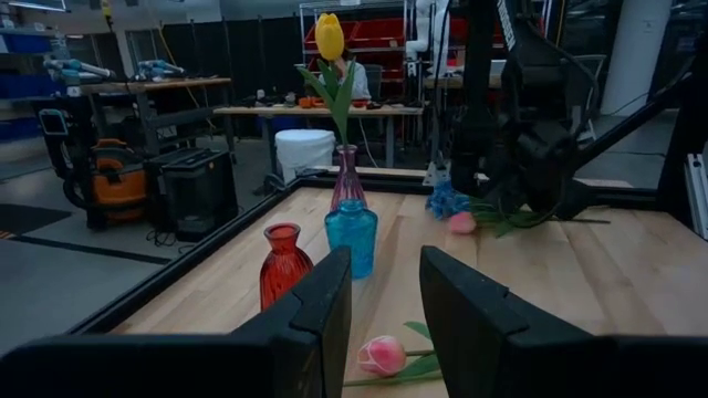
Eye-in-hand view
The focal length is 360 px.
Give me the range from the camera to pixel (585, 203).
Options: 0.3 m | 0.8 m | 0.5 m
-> 0.5 m
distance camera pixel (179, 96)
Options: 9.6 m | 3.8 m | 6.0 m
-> 3.8 m
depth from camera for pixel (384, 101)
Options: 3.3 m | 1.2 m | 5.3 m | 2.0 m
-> 3.3 m
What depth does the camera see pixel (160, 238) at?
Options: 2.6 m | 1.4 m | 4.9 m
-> 2.6 m
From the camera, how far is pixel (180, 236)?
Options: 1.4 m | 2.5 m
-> 2.5 m
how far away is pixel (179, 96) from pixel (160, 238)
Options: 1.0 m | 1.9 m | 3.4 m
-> 1.9 m
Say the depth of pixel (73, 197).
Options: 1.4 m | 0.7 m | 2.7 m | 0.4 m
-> 2.7 m
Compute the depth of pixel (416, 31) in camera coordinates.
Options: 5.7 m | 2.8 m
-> 2.8 m
